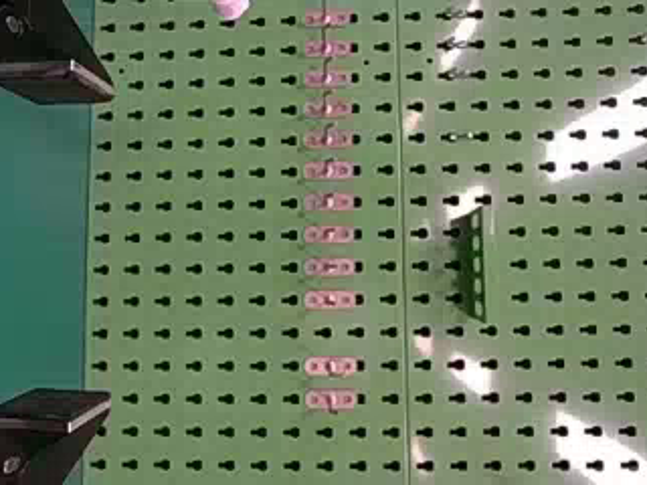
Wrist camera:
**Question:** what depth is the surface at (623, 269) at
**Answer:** 660 millimetres

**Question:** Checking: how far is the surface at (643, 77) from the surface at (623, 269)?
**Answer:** 302 millimetres

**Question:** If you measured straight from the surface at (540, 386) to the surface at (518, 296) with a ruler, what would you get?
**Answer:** 138 millimetres

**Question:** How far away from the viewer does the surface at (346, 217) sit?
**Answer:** 679 millimetres

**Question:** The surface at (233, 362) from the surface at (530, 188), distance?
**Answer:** 529 millimetres

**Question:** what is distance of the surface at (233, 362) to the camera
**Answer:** 665 millimetres

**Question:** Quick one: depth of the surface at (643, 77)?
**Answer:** 683 millimetres

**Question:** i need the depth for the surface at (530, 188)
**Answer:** 675 millimetres

